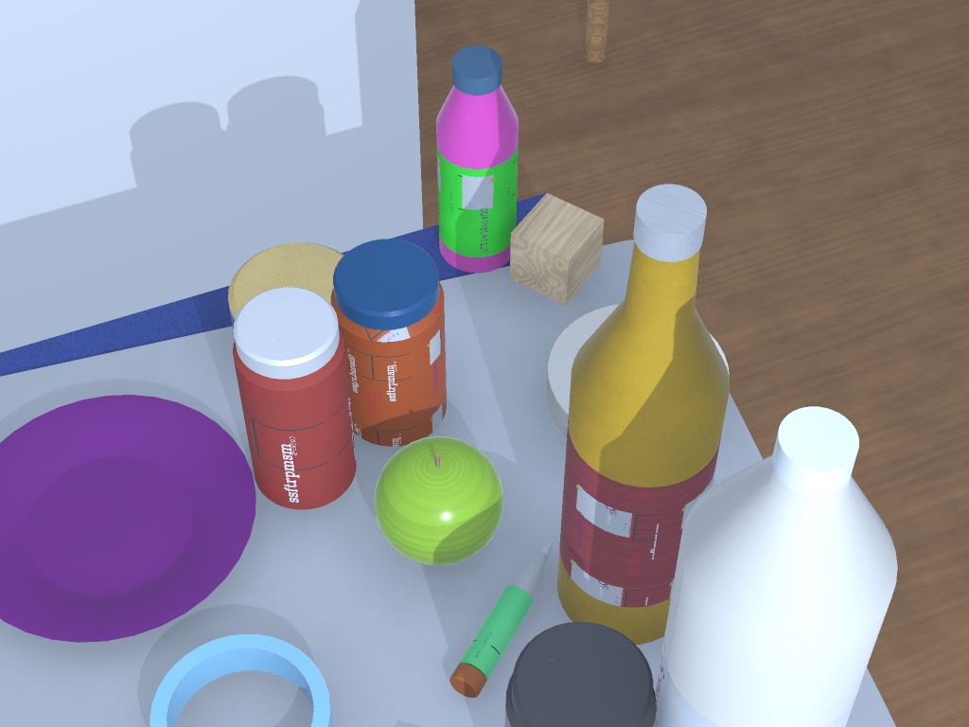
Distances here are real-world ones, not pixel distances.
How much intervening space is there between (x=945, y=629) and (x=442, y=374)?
921 millimetres

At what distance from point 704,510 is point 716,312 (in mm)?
1322

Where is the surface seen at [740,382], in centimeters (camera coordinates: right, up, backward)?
(29.3, -2.2, -191.2)

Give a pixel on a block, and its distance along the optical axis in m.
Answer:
[555, 249], 1.049 m

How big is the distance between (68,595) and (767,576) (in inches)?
17.64

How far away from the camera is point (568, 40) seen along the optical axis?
2297 millimetres

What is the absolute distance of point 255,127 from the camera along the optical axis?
1385mm

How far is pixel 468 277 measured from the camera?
109.2cm

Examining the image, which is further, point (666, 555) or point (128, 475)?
point (128, 475)

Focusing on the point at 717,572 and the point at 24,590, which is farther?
the point at 24,590

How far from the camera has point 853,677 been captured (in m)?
0.692

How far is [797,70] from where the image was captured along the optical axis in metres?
2.258

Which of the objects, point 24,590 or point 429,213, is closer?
point 24,590

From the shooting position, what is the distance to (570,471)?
0.837 metres

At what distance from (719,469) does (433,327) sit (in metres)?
0.197

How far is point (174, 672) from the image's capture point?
87.9 centimetres

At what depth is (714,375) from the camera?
777 millimetres

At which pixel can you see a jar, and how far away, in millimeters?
[392, 340], 922 millimeters

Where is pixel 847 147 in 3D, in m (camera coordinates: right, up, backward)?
(0.470, 0.280, -2.162)
